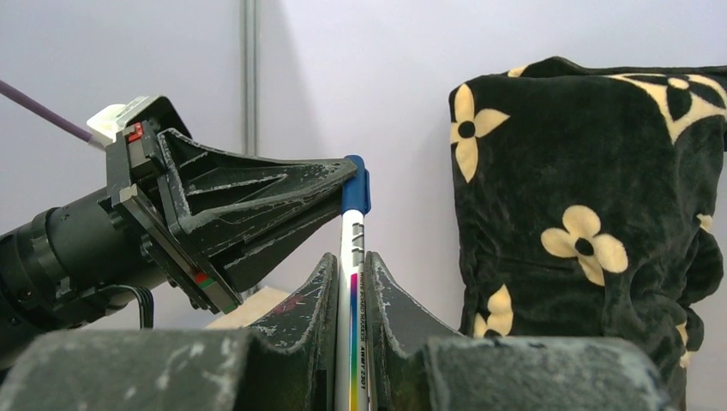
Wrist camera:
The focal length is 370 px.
Input: Please report the distance between the lens and the surface at <79, 187>.
Output: Approximately 56.7 cm
Input: Please report the distance between the lens and the surface at <117, 296>.
Output: Approximately 17.7 cm
Input: Please report the distance between the lens and the surface at <454, 88>.
Output: Approximately 71.5 cm
